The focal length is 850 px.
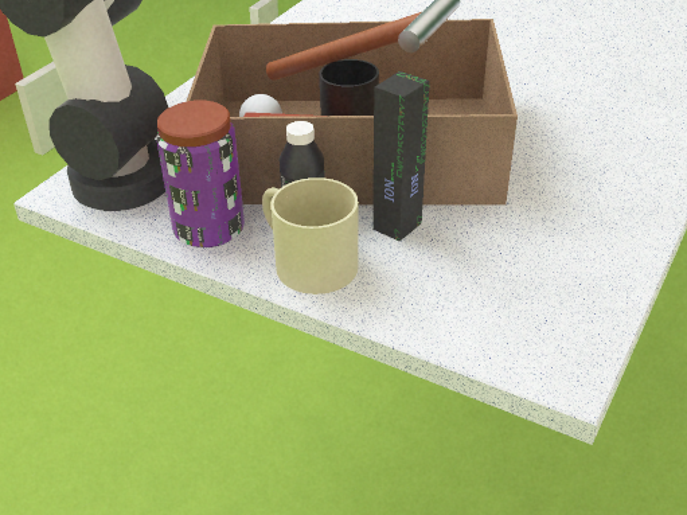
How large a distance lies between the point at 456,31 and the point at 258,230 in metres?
0.407

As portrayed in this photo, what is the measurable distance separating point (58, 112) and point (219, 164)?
0.221 m

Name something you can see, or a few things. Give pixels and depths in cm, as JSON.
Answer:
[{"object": "box", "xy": [399, 153], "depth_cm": 90.6}, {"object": "jar", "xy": [200, 172], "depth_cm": 90.4}, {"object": "hammer", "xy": [373, 38], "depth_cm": 103.4}, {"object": "mug", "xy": [313, 248], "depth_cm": 87.0}]

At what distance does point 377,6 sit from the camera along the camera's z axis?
1.502m

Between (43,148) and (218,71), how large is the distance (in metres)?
1.786

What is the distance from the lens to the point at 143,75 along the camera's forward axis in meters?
1.025

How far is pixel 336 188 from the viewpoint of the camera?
0.922 metres

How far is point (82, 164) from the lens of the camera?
101.0 centimetres

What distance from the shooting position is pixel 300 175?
0.941 m

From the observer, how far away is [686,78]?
4.151 feet

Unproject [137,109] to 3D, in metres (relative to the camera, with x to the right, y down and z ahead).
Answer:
(-0.246, -0.177, 0.999)

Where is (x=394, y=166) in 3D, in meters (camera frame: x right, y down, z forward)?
(0.054, -0.098, 0.921)

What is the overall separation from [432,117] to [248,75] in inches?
14.24

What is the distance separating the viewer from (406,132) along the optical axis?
35.13 inches

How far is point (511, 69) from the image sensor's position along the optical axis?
1.302m
